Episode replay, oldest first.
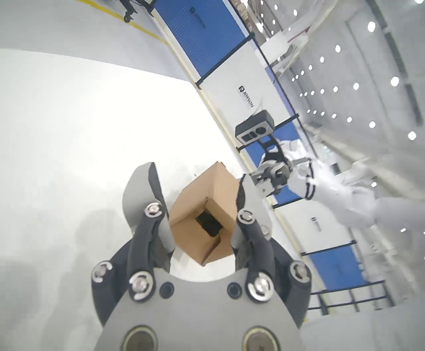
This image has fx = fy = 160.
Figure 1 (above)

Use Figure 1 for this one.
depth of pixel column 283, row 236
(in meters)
Depth: 3.01 m.
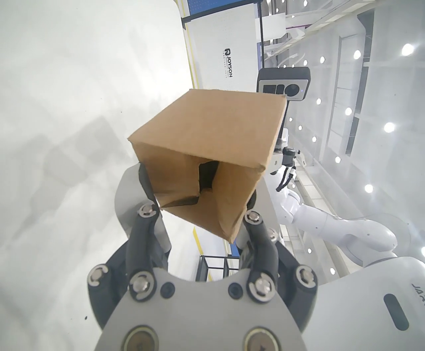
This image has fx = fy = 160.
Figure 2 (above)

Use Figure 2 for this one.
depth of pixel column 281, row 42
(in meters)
4.95 m from the camera.
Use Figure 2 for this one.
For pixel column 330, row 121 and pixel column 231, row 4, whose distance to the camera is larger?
Pixel column 330, row 121 is farther.
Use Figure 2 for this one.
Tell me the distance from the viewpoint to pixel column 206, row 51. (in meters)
Its depth is about 2.36 m.
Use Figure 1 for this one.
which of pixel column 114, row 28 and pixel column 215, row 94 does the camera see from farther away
Pixel column 215, row 94.
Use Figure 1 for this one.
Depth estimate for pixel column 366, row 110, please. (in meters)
It's 4.38 m away.
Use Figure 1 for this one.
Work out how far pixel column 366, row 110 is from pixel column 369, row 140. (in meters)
I get 1.05 m.
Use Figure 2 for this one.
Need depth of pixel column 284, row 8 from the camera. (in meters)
Maybe 4.11 m.
